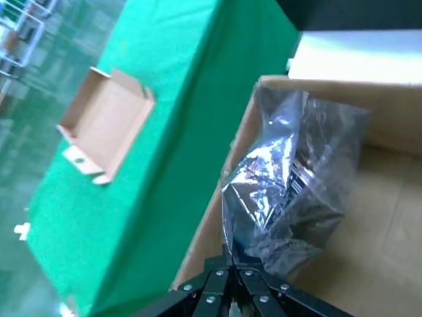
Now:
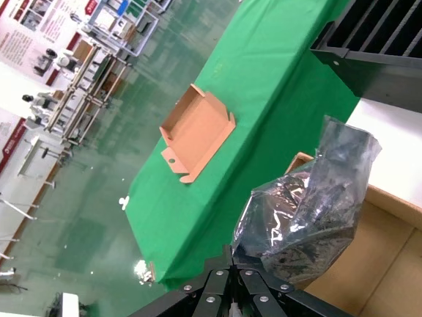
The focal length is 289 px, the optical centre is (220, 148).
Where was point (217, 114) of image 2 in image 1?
[130, 94]
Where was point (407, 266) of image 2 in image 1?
[416, 205]
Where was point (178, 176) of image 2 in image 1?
[90, 177]
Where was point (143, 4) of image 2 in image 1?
[22, 6]
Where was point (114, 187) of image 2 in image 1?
[16, 221]
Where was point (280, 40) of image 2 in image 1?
[192, 0]
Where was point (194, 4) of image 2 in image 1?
[85, 6]
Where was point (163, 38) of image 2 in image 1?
[54, 45]
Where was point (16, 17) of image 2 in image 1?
out of view
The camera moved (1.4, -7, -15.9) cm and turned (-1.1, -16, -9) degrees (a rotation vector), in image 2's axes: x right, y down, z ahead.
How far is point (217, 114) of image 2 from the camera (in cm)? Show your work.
Match in image 1: (130, 94)
Lens distortion: small
With the camera's turn undone = (130, 94) rotated by (1.1, 16, 9) degrees = (222, 84)
Disparity in y = 84 - 114 = -30 px
Pixels from centre = 84 - 148 = -64 px
Depth = (focal length · move down - pixels from centre · move ahead) / disparity = (289 · (-7) - (-64) · (-15.9)) / (-30) = (-2023 - 1017.6) / (-30) = -3040.6 / (-30) = 101.4 cm
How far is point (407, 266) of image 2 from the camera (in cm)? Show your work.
Match in image 1: (416, 205)
Lens distortion: small
With the camera's turn undone = (416, 205) rotated by (1.1, 16, 9) degrees = (548, 260)
Disparity in x = 548 - 407 = 141 px
Pixels from centre = 548 - 220 = 328 px
Depth = (focal length · move right - pixels from centre · move ahead) / disparity = (289 · 1.4 - 328 · (-15.9)) / 141 = (404.6 - (-5215.2)) / 141 = 5619.8 / 141 = 39.9 cm
